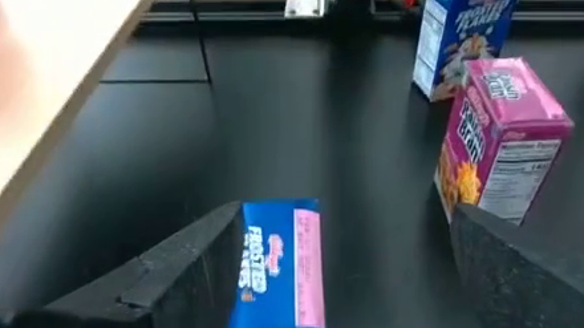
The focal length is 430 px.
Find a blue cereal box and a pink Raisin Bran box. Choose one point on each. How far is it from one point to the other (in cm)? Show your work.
Blue cereal box: pixel (470, 3), depth ≈ 37.6 cm
Pink Raisin Bran box: pixel (509, 133), depth ≈ 24.0 cm
Offset in the image plane ≈ 12.2 cm
Depth offset = 37.6 - 24.0 = 13.6 cm
Straight-line distance = √(offset in the image plane² + depth offset²) = √(12.2² + 13.6²) = 18.3 cm
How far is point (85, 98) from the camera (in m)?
0.239
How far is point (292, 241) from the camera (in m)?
0.181
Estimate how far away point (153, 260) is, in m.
0.071
